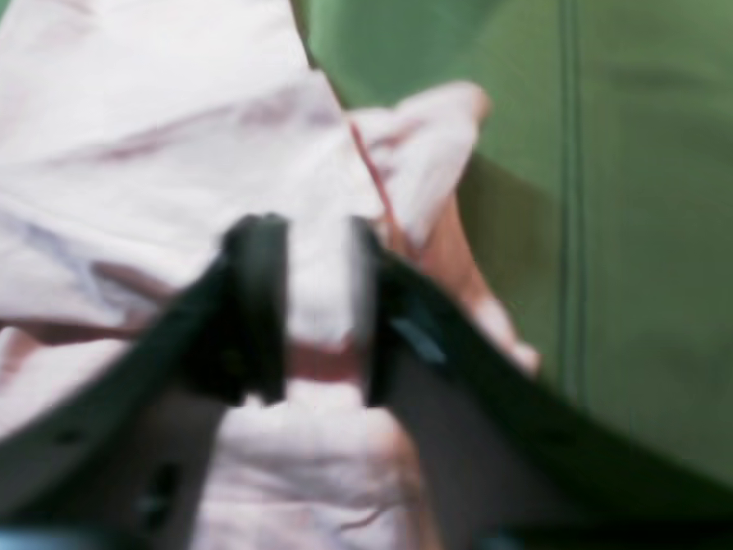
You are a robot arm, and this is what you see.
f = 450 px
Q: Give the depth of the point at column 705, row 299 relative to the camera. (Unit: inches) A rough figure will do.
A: 7 inches from the camera.
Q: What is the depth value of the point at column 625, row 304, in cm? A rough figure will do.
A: Roughly 19 centimeters.
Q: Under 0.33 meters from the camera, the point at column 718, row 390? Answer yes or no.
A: Yes.
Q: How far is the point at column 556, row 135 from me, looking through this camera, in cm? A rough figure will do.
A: About 22 centimeters.
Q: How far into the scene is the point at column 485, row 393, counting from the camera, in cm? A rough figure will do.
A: The depth is 7 centimeters.
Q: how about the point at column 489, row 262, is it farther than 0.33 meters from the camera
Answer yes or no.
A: No.
